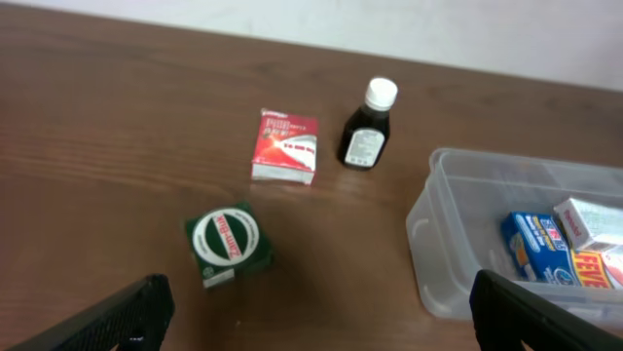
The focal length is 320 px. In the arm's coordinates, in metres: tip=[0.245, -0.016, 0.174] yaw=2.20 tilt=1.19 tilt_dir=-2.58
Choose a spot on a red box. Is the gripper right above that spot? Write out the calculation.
Red box: pixel (284, 157)
Where the gripper would land: below the image
Error right in the image: about -0.004 m
Error up in the image: about 0.207 m
Image right, in the arm's axes = (cos(yaw), sin(yaw)) = (cos(2.20), sin(2.20)) = (-0.589, 0.808)
Image up, in the arm's axes = (-sin(yaw), cos(yaw)) = (-0.808, -0.589)
Move = error right * image right + error up * image up = -0.004 * (-0.589, 0.808) + 0.207 * (-0.808, -0.589) = (-0.165, -0.125) m
New position = tip + move = (0.245, -0.016) + (-0.165, -0.125) = (0.080, -0.141) m
Distance to move = sqrt((-0.165)^2 + (-0.125)^2) = 0.207 m
Lined up (within 0.02 m)? 0.207 >= 0.02, so no
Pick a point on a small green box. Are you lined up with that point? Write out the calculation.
Small green box: pixel (228, 240)
Where the gripper would land: below the image
Error right in the image: about -0.046 m
Error up in the image: about 0.104 m
Image right, in the arm's axes = (cos(yaw), sin(yaw)) = (cos(2.20), sin(2.20)) = (-0.589, 0.808)
Image up, in the arm's axes = (-sin(yaw), cos(yaw)) = (-0.808, -0.589)
Move = error right * image right + error up * image up = -0.046 * (-0.589, 0.808) + 0.104 * (-0.808, -0.589) = (-0.057, -0.098) m
New position = tip + move = (0.245, -0.016) + (-0.057, -0.098) = (0.188, -0.114) m
Distance to move = sqrt((-0.057)^2 + (-0.098)^2) = 0.113 m
Lined up (within 0.02 m)? 0.113 >= 0.02, so no
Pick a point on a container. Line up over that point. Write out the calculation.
Container: pixel (483, 184)
Where the gripper would land: below the image
Error right in the image: about 0.187 m
Error up in the image: about 0.160 m
Image right, in the arm's axes = (cos(yaw), sin(yaw)) = (cos(2.20), sin(2.20)) = (-0.589, 0.808)
Image up, in the arm's axes = (-sin(yaw), cos(yaw)) = (-0.808, -0.589)
Move = error right * image right + error up * image up = 0.187 * (-0.589, 0.808) + 0.160 * (-0.808, -0.589) = (-0.239, 0.057) m
New position = tip + move = (0.245, -0.016) + (-0.239, 0.057) = (0.006, 0.041) m
Distance to move = sqrt((-0.239)^2 + 0.057^2) = 0.246 m
Lined up already (within 0.02 m)? 0.246 >= 0.02, so no
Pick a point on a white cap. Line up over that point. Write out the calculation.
White cap: pixel (382, 93)
Where the gripper would land: below the image
Error right in the image: about 0.083 m
Error up in the image: about 0.235 m
Image right, in the arm's axes = (cos(yaw), sin(yaw)) = (cos(2.20), sin(2.20)) = (-0.589, 0.808)
Image up, in the arm's axes = (-sin(yaw), cos(yaw)) = (-0.808, -0.589)
Move = error right * image right + error up * image up = 0.083 * (-0.589, 0.808) + 0.235 * (-0.808, -0.589) = (-0.239, -0.071) m
New position = tip + move = (0.245, -0.016) + (-0.239, -0.071) = (0.006, -0.087) m
Distance to move = sqrt((-0.239)^2 + (-0.071)^2) = 0.249 m
Lined up already (within 0.02 m)? 0.249 >= 0.02, so no
